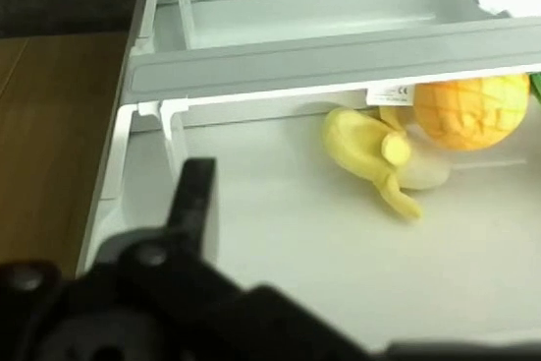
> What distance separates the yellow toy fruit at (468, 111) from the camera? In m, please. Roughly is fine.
about 0.60 m
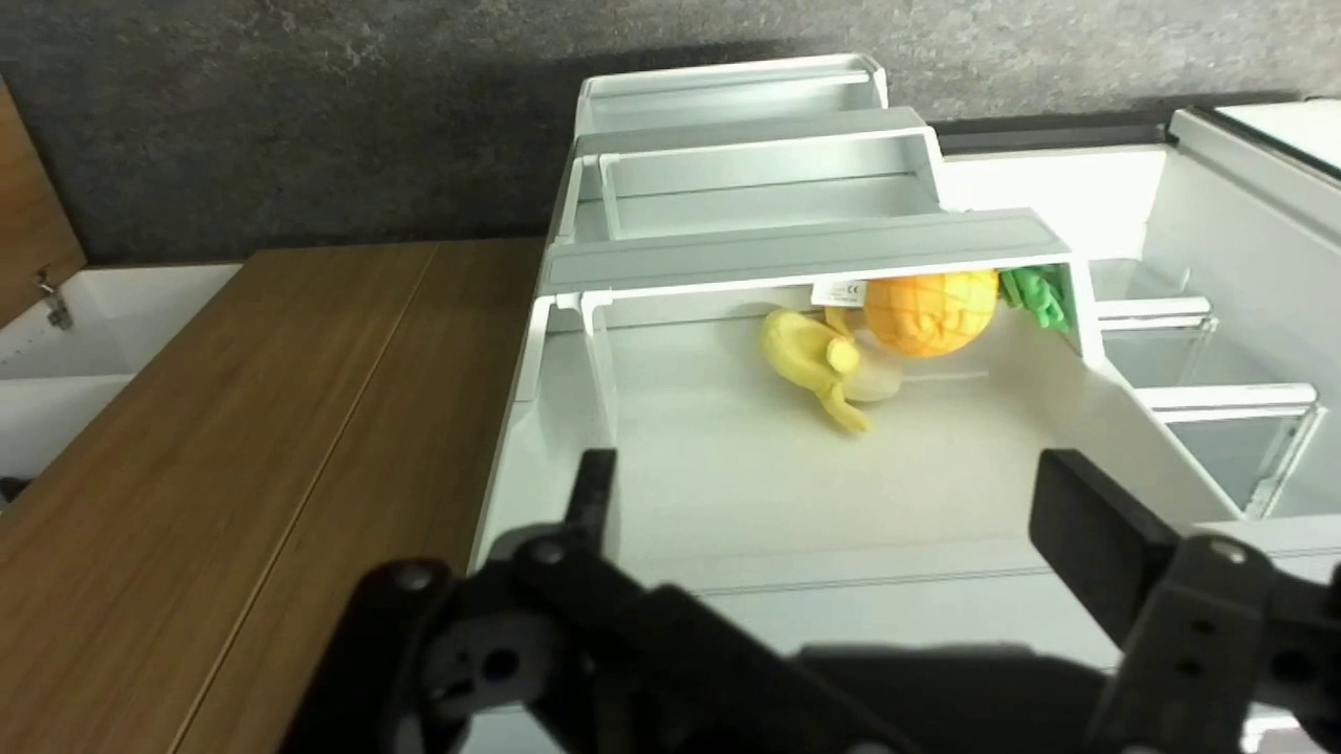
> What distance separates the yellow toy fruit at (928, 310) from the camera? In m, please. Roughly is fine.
about 0.57 m
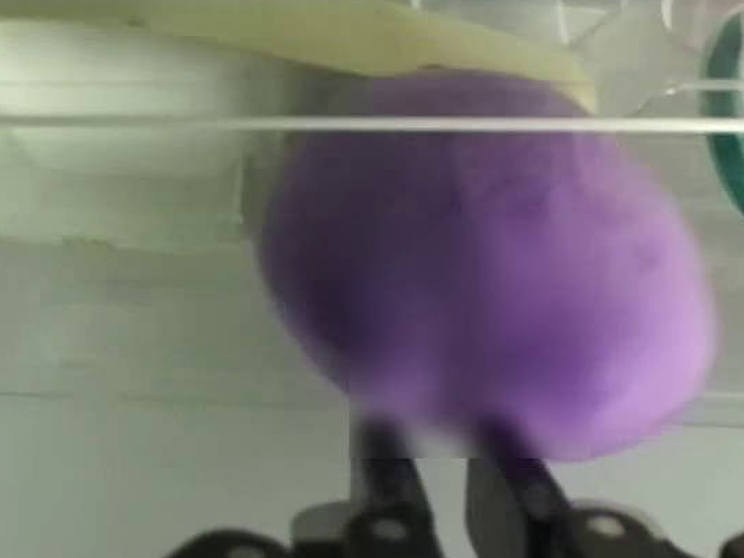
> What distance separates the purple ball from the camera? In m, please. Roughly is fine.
about 0.17 m
